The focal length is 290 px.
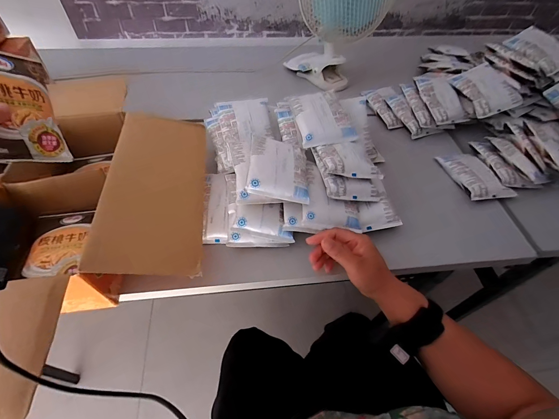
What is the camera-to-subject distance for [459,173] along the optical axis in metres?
0.56

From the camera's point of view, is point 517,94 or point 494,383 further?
point 517,94

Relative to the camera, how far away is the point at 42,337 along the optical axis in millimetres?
279

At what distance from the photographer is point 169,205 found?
0.41 metres

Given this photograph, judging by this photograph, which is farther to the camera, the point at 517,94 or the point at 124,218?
the point at 517,94

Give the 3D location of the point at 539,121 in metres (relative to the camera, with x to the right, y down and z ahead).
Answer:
(0.607, -0.207, 0.678)

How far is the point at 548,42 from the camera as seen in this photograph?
662 mm

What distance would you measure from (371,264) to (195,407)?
1.00m

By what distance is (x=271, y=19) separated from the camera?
1085mm

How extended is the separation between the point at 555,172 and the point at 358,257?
469mm

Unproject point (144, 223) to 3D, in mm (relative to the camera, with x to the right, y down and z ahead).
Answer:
(-179, 18, 387)

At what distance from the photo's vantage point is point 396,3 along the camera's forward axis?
1.12m

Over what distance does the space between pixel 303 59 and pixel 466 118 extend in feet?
1.44

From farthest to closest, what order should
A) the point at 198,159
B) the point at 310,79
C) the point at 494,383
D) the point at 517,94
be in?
1. the point at 310,79
2. the point at 517,94
3. the point at 198,159
4. the point at 494,383

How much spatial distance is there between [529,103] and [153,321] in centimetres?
132.7

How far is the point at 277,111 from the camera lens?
544 millimetres

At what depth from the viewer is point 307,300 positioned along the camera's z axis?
3.577ft

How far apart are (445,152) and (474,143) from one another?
0.212 ft

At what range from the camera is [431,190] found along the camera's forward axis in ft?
2.15

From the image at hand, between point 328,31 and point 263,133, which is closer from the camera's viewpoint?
point 263,133

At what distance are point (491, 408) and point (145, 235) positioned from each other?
47.5 centimetres

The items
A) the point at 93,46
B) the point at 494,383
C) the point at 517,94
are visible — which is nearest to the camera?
the point at 494,383

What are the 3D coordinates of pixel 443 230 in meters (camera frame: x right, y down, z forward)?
(0.394, 0.051, 0.698)
